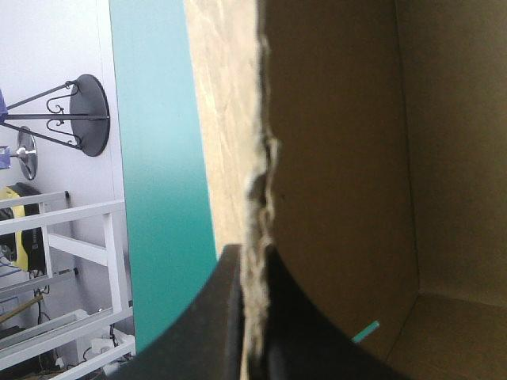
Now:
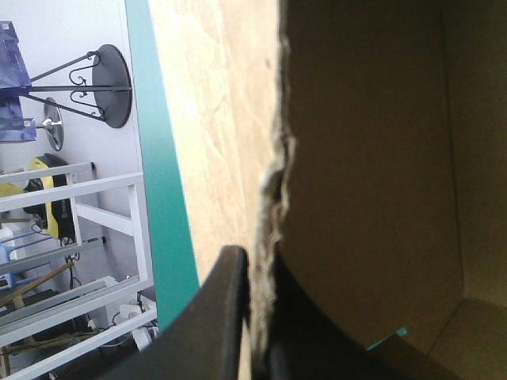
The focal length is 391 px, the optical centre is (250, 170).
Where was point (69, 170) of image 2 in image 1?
[42, 199]
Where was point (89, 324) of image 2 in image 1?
[57, 363]
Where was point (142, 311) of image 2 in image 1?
[115, 345]
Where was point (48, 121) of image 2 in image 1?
[22, 150]
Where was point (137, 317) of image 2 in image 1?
[109, 352]
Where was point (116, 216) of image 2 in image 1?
[90, 246]
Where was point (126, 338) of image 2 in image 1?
[97, 374]
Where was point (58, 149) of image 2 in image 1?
[31, 178]
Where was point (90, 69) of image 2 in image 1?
[68, 98]
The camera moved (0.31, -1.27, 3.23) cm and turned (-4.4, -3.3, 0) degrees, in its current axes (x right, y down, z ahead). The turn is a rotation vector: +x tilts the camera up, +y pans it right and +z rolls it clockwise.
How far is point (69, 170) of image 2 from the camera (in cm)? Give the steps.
Match in image 1: (42, 199)
Lens distortion: small
Without the rotation = (42, 199) rotated by (4.4, 3.3, 0) degrees = (71, 169)
Parallax in x = 71 - 69 = 2 px, too small to triangulate
Depth by eye: about 328.0 cm
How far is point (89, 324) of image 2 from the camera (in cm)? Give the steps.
Match in image 1: (57, 363)
Lens distortion: small
Without the rotation = (57, 363) rotated by (4.4, 3.3, 0) degrees = (90, 323)
Parallax in x = 90 - 89 = 1 px, too small to triangulate
Depth by eye: about 336.6 cm
